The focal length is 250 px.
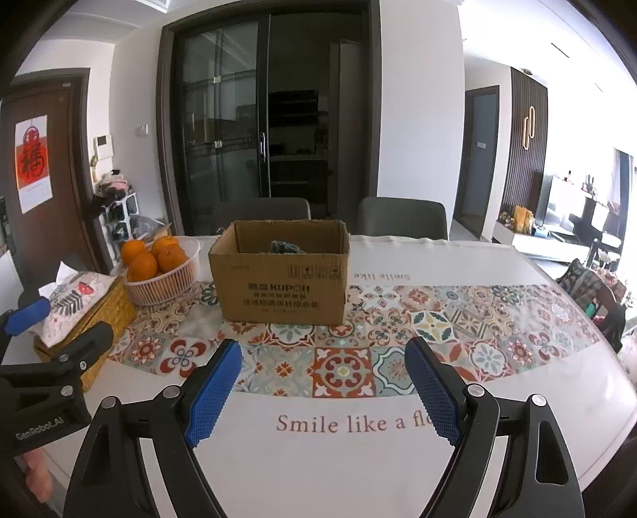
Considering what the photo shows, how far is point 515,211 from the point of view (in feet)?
6.671

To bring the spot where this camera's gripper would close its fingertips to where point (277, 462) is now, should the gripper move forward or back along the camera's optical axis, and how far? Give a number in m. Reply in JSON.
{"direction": "forward", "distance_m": 0.104}

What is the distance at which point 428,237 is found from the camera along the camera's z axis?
34.70 inches

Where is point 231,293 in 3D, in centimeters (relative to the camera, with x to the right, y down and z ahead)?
(-15.9, 3.2, 41.2)

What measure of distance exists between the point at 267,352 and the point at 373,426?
0.687ft

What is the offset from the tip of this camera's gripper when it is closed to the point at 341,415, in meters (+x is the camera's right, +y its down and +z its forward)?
(0.025, 0.156, 0.166)

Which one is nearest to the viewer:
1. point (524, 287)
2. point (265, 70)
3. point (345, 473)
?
point (345, 473)

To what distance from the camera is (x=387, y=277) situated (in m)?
0.597

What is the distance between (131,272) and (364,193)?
1.552 m

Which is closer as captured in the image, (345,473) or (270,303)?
(345,473)

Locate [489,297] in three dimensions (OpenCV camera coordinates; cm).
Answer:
(42.4, 5.7, 51.9)

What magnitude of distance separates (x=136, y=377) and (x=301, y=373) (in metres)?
0.298

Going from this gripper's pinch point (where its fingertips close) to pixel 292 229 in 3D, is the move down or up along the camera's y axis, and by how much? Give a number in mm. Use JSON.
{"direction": "up", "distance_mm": 129}

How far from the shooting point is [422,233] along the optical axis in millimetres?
877

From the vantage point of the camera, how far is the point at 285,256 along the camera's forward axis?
370mm

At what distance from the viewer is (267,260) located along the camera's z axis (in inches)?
14.76

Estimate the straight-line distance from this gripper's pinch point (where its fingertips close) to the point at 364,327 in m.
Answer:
0.330

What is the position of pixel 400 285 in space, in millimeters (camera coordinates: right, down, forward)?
(188, 26, 567)

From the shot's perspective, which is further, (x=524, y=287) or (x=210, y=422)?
(x=524, y=287)

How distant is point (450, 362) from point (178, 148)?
79.36 inches

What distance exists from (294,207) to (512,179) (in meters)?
2.738

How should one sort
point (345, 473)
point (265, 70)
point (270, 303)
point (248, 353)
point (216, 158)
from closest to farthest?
1. point (345, 473)
2. point (248, 353)
3. point (270, 303)
4. point (265, 70)
5. point (216, 158)

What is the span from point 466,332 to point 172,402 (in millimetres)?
499

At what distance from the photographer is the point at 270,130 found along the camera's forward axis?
1.566m

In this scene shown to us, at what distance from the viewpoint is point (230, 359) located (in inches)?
4.01

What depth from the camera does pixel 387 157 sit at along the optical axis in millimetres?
1404

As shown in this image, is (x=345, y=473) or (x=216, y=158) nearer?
(x=345, y=473)
